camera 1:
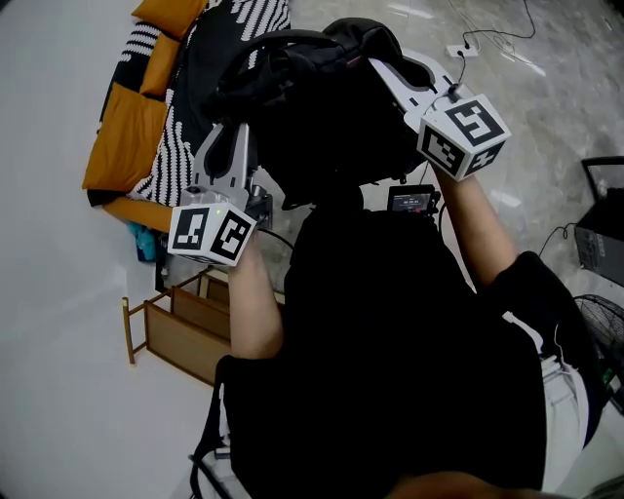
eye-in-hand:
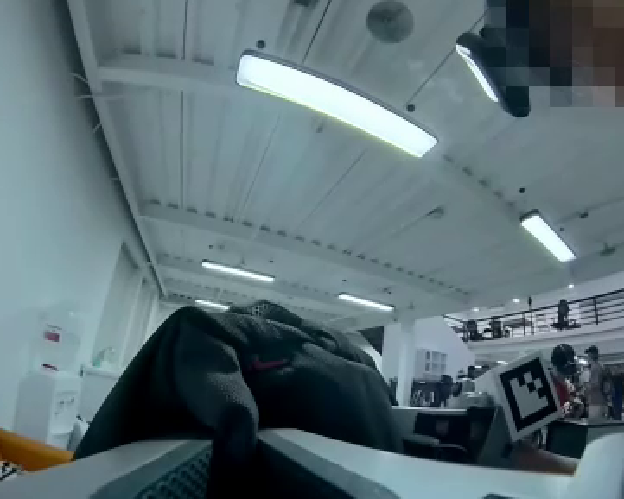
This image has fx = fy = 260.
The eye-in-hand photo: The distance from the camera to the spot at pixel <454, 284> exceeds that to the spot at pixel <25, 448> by 3.09 meters.
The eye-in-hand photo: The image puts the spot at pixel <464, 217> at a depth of 2.42 meters.
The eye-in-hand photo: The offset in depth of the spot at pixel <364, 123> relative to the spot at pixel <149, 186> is -1.13 meters.
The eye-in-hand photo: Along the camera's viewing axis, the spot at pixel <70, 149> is 1.21 meters out.
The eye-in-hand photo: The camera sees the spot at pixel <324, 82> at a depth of 1.29 meters.
